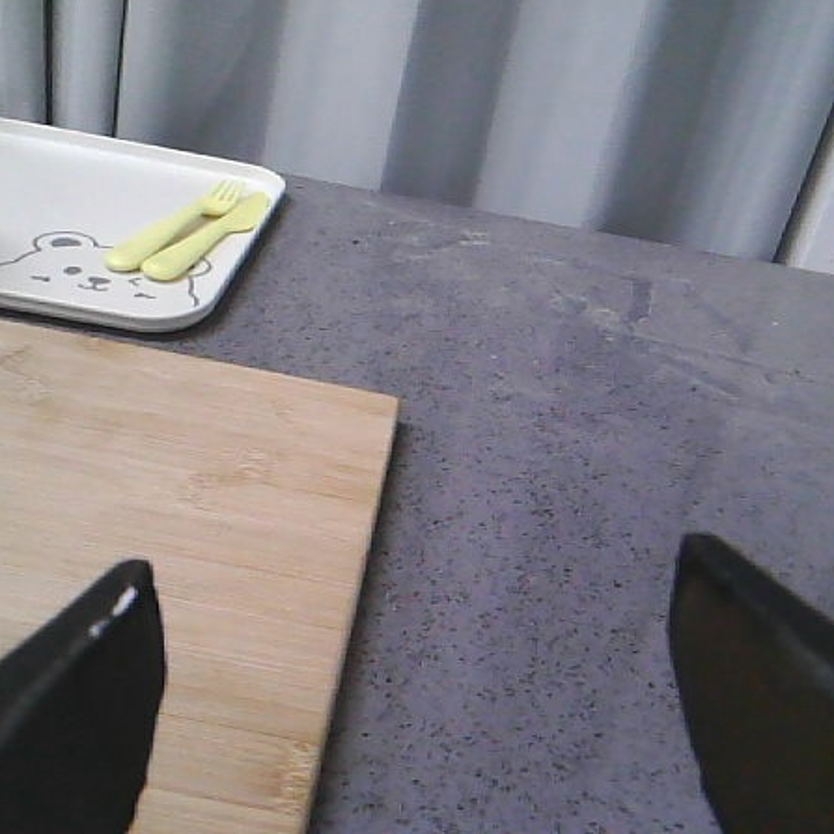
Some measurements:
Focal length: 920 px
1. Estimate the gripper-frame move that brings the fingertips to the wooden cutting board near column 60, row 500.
132 mm left, 95 mm down and 202 mm forward
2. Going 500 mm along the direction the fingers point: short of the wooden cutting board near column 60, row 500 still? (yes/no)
no
